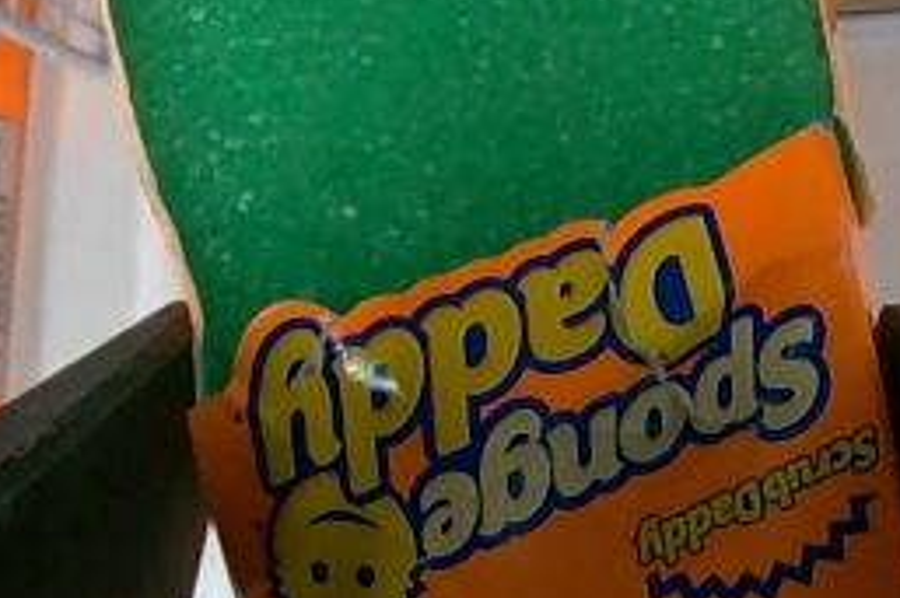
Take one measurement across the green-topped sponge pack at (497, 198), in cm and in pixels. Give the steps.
Physical span ≈ 6.2 cm
Edge pixels: (177, 250), (844, 143)
Span in pixels = √((844 − 177)² + (250 − 143)²) = 676 px
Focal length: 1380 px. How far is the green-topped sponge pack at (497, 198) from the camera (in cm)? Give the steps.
Distance from the camera = focal length × physical span / span in pixels = 1380 × 6.2 / 676 = 12.7 cm
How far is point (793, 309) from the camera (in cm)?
12.5
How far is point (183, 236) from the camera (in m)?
0.127
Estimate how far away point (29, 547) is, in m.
0.094
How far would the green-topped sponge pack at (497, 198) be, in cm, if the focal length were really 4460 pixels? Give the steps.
Distance from the camera = focal length × physical span / span in pixels = 4460 × 6.2 / 676 = 40.9 cm
